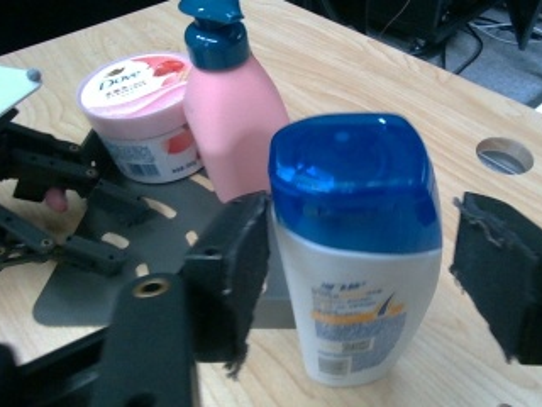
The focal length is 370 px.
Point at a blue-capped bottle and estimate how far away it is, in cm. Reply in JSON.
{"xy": [354, 207], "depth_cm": 9.1}
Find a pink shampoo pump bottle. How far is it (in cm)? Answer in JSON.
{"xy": [236, 112], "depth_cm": 23.3}
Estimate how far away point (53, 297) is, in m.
0.248
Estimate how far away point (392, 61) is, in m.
0.441
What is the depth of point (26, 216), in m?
0.298
